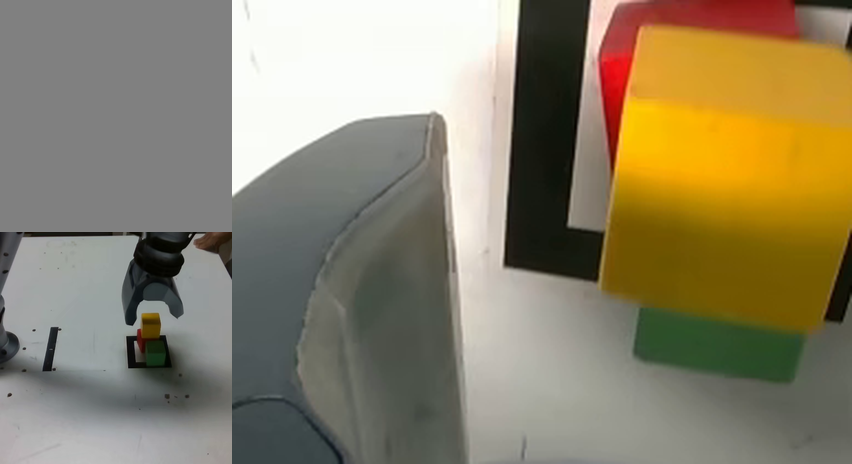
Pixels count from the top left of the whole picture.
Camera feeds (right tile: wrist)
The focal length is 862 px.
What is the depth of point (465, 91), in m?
0.237
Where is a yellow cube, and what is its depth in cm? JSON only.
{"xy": [734, 177], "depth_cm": 14.2}
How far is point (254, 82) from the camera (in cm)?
25.4
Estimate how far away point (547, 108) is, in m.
0.233
